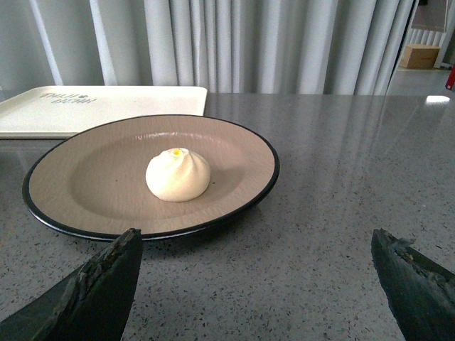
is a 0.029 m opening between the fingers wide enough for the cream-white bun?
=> no
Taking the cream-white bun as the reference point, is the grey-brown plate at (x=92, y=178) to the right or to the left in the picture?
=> left
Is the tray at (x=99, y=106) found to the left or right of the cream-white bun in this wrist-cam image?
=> left
